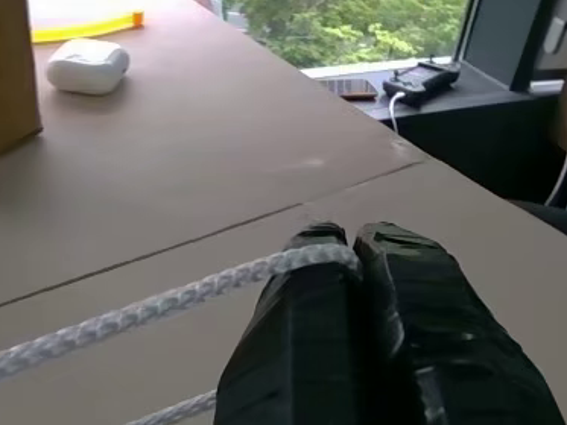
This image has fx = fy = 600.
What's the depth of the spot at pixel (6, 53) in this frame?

From where the picture was taken, the spot at pixel (6, 53) is about 29.8 centimeters away.

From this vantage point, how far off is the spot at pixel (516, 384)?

The camera is separated from the spot at pixel (516, 384) by 6.2 centimeters.

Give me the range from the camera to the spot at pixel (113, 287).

In camera coordinates, the spot at pixel (113, 287) has a depth of 25.1 centimeters.

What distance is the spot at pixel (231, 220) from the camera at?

Measured from the camera, the spot at pixel (231, 220) is 30.0 centimeters away.

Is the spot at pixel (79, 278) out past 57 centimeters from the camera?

no

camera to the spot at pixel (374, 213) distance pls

In this image, the depth of the spot at pixel (374, 213) is roughly 32.4 centimeters.

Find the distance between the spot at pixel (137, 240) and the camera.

The depth of the spot at pixel (137, 240) is 27.7 centimeters.

